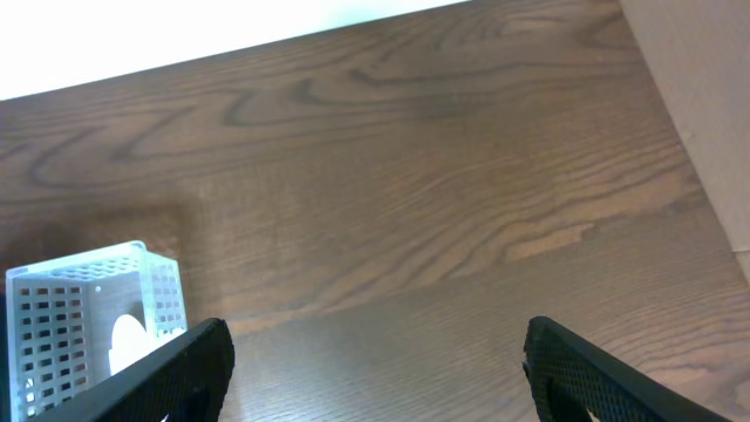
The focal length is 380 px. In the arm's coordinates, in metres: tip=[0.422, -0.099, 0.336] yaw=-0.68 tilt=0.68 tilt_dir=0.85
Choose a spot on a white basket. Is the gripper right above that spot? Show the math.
White basket: at (72, 292)
Going straight down, the gripper lands at: (362, 315)
Offset right in the picture ≈ -0.312 m
Offset up in the picture ≈ 0.019 m
Picture right, in the arm's axes = (cos(yaw), sin(yaw)) = (cos(-0.68), sin(-0.68)) = (0.778, -0.629)
Picture up, in the arm's axes = (-sin(yaw), cos(yaw)) = (0.629, 0.778)
Move = offset right × picture right + offset up × picture up = -0.312 × (0.778, -0.629) + 0.019 × (0.629, 0.778) = (-0.231, 0.211) m
Goal = tip + move = (0.422, -0.099) + (-0.231, 0.211) = (0.191, 0.112) m
Length of the move = √((-0.231)² + 0.211²) = 0.313 m
Lined up (within 0.02 m)? 0.313 ≥ 0.02, so no
